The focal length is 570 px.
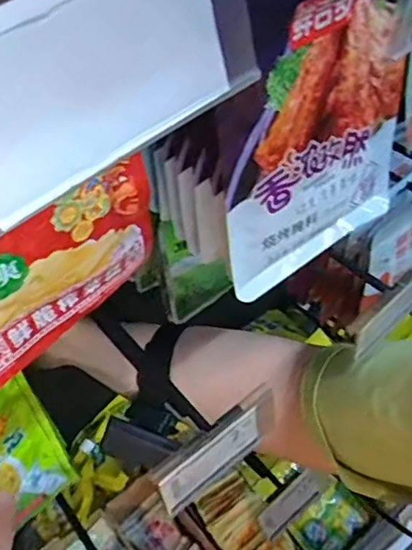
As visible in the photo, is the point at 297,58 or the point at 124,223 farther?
the point at 124,223

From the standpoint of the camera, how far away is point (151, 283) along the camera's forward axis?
0.592 metres

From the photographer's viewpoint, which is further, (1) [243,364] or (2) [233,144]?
(1) [243,364]

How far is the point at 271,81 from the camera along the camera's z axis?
0.248 meters

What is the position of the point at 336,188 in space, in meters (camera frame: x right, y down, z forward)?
(0.072, -0.048, 0.317)

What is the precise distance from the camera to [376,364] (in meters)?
0.363

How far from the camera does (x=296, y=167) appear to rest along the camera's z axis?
28.7cm

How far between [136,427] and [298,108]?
286 millimetres

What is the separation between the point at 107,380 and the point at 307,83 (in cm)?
31.6

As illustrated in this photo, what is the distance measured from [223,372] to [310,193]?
183 mm

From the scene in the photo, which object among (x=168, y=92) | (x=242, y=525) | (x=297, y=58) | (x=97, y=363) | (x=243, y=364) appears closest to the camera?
(x=168, y=92)

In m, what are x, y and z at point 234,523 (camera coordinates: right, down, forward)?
(0.043, 0.386, 0.907)

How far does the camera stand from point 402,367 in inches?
13.61

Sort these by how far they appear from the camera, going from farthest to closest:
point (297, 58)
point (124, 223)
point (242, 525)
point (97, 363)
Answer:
1. point (242, 525)
2. point (97, 363)
3. point (124, 223)
4. point (297, 58)

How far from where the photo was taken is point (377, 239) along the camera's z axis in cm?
45.9

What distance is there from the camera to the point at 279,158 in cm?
27.7

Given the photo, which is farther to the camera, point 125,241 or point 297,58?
point 125,241

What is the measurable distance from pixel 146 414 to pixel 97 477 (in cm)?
53.3

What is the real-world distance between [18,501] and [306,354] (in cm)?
25.1

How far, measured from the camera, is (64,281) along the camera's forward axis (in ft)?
0.868

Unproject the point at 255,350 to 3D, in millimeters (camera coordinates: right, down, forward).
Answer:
(38, 58, 445)

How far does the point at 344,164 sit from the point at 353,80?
0.151ft

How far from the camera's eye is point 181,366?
0.449m
